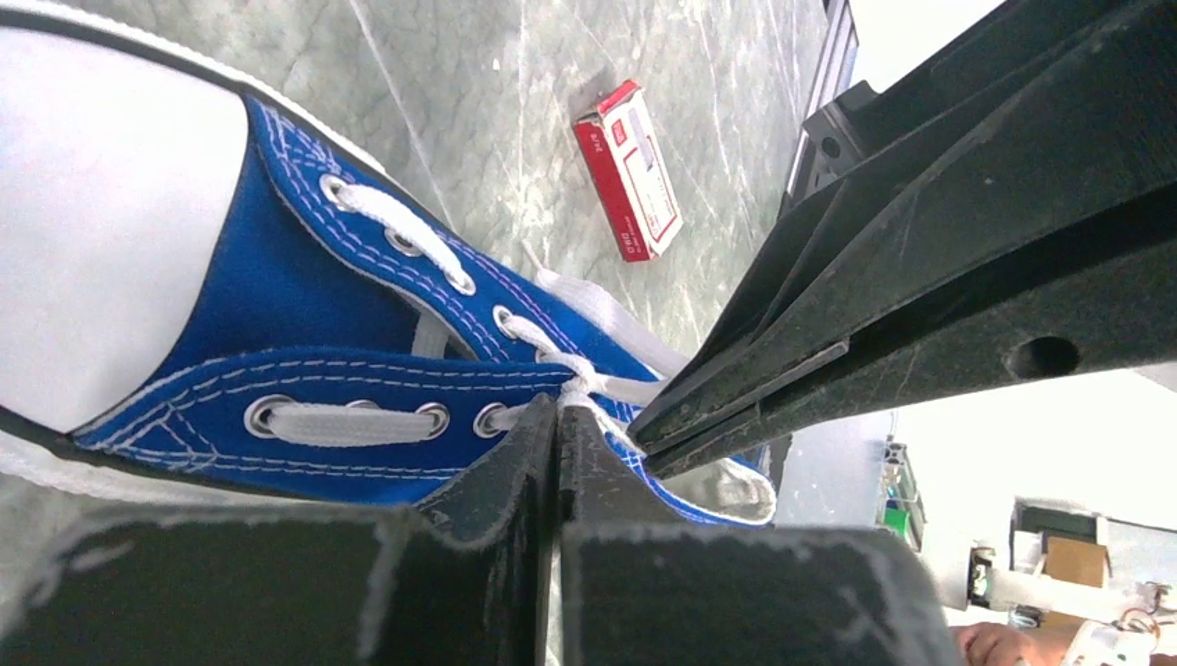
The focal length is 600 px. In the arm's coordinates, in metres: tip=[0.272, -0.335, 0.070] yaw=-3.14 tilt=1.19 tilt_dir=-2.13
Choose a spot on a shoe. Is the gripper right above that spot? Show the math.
Shoe: pixel (271, 347)
Where the gripper would land: (563, 407)
Offset right in the image ≈ -0.062 m
Offset up in the image ≈ 0.014 m
Image right, in the arm's axes = (cos(yaw), sin(yaw)) = (cos(-3.14), sin(-3.14)) = (-1.000, -0.002)
Image up, in the arm's axes = (-sin(yaw), cos(yaw)) = (0.002, -1.000)
Move = offset right × image right + offset up × image up = -0.062 × (-1.000, -0.002) + 0.014 × (0.002, -1.000) = (0.062, -0.014) m
Goal = tip + move = (0.272, -0.335) + (0.062, -0.014) = (0.334, -0.349) m
Distance to move = √(0.062² + (-0.014)²) = 0.064 m
Lined up (within 0.02 m)? 0.064 ≥ 0.02, so no
